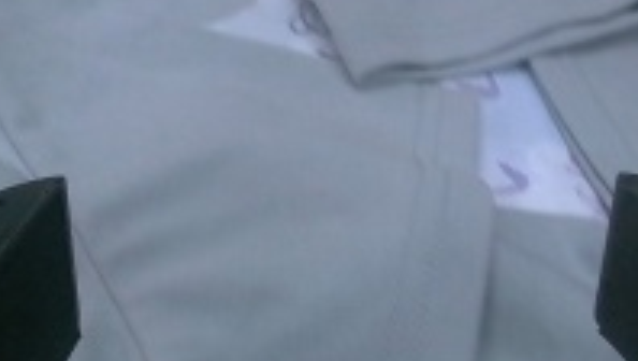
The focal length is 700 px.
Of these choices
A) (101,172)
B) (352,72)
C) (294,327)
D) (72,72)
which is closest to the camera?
(294,327)

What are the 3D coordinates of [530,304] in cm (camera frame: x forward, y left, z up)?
(15.2, -4.4, -2.6)

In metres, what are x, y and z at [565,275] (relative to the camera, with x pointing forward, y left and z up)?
(0.164, -0.056, -0.022)

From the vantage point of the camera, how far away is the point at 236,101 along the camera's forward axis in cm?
20.2

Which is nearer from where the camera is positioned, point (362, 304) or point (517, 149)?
point (362, 304)

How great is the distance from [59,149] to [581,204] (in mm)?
143

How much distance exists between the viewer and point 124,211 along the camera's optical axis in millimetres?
165

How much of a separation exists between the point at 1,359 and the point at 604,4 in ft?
0.836

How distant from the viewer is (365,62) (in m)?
0.230

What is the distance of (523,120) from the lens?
0.724 ft

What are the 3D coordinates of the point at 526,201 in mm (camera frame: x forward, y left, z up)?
(197, -57, -6)

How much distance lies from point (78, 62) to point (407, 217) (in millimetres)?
110

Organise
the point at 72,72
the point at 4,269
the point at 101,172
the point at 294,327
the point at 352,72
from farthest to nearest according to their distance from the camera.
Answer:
the point at 352,72 > the point at 72,72 > the point at 101,172 > the point at 294,327 > the point at 4,269

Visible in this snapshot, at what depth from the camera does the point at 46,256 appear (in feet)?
0.275

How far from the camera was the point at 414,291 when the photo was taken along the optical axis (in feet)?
0.481

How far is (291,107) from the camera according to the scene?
0.672 ft

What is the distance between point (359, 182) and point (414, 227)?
20mm

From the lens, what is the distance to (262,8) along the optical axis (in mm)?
243

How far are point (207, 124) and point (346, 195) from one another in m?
0.047

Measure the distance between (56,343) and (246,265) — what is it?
68 millimetres

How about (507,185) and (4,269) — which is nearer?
(4,269)

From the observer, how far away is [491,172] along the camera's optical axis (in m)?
0.204

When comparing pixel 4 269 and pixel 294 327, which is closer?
pixel 4 269
